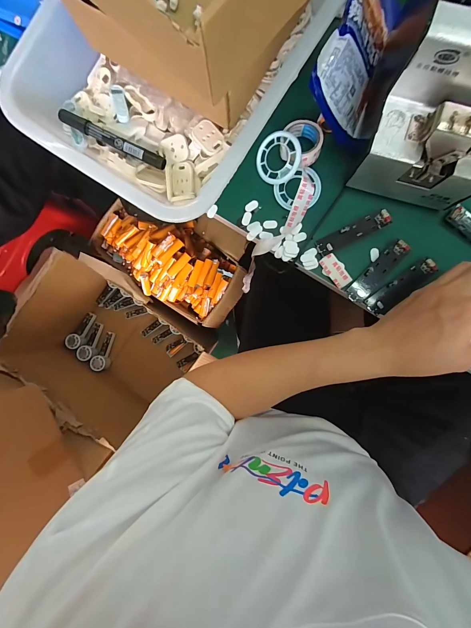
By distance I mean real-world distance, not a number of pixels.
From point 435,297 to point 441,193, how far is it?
12.7 centimetres

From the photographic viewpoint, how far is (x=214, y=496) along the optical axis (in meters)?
0.213

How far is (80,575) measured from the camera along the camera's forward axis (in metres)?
0.153

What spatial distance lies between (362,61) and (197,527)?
1.567ft

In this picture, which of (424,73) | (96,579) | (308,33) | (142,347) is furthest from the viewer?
(142,347)

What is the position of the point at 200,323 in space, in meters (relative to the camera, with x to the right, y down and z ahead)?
(-0.099, 0.025, 0.789)

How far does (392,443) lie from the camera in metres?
0.488

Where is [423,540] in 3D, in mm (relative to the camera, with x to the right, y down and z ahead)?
(167, 201, 249)

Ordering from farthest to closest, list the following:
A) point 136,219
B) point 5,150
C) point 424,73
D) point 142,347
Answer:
point 142,347, point 136,219, point 5,150, point 424,73

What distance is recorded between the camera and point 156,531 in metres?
0.179

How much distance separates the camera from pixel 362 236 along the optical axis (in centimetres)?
34.9

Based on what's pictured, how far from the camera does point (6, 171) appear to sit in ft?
1.939

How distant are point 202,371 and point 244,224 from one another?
0.651 feet

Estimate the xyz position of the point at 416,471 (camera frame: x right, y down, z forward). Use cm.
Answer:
(31.3, 27.2, 48.5)

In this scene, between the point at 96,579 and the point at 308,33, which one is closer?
the point at 96,579

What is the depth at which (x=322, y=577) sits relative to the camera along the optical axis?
6.84 inches

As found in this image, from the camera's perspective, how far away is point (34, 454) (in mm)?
586

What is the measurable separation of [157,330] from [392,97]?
0.964m

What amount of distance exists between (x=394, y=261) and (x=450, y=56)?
0.190 m

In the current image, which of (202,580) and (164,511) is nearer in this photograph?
(202,580)

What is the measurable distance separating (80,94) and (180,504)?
0.453 meters

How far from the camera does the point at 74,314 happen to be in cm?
102.7

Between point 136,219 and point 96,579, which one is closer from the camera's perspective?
point 96,579
